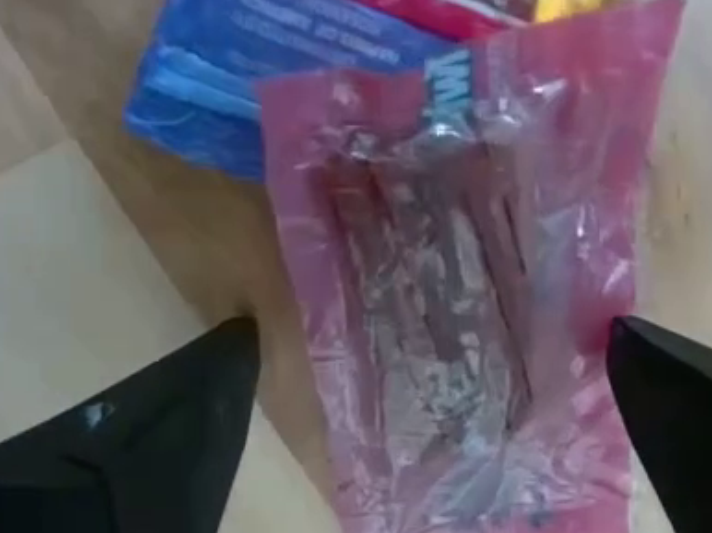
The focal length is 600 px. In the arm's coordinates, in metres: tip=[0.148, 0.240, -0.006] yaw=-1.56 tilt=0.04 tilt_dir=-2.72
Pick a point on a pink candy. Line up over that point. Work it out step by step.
Pink candy: at (463, 284)
Where the gripper would land: (451, 351)
Offset right in the picture ≈ 0.001 m
Offset up in the picture ≈ 0.016 m
Picture right, in the arm's axes = (cos(yaw), sin(yaw)) = (cos(-1.56), sin(-1.56)) = (0.011, -1.000)
Picture up, in the arm's axes = (-sin(yaw), cos(yaw)) = (1.000, 0.011)
Move = offset right * picture right + offset up * picture up = 0.001 * (0.011, -1.000) + 0.016 * (1.000, 0.011) = (0.016, -0.001) m
Goal = tip + move = (0.148, 0.240) + (0.016, -0.001) = (0.164, 0.239) m
Length of the move = sqrt(0.016^2 + (-0.001)^2) = 0.016 m
Already lined up (within 0.02 m)? 0.016 < 0.02, so yes
